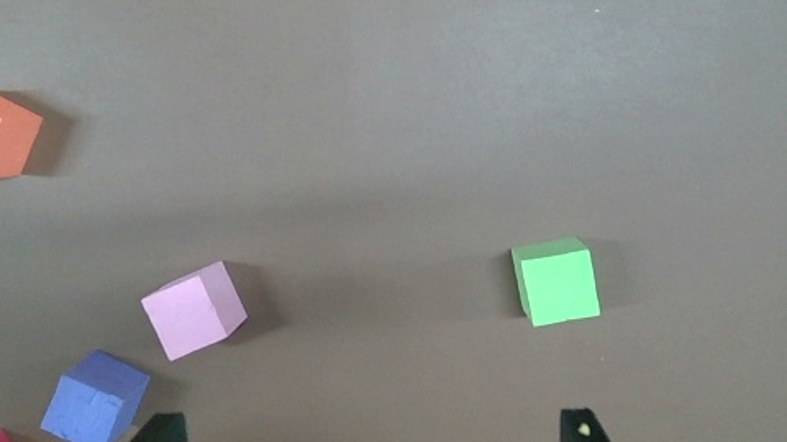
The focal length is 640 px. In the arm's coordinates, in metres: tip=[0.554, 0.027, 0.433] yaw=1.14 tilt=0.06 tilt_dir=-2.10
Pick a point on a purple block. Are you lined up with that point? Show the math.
Purple block: at (195, 310)
Spot straight below the gripper: (430, 201)
Error right in the picture ≈ -0.206 m
Error up in the picture ≈ -0.087 m
Picture right, in the arm's axes = (cos(yaw), sin(yaw)) = (cos(1.14), sin(1.14)) = (0.418, 0.909)
Picture up, in the arm's axes = (-sin(yaw), cos(yaw)) = (-0.909, 0.418)
Move = error right × picture right + error up × picture up = -0.206 × (0.418, 0.909) + (-0.087) × (-0.909, 0.418) = (-0.007, -0.224) m
Target = tip + move = (0.554, 0.027) + (-0.007, -0.224) = (0.547, -0.197) m
Length of the move = √((-0.007)² + (-0.224)²) = 0.224 m
Lined up (within 0.02 m)? 0.224 ≥ 0.02, so no
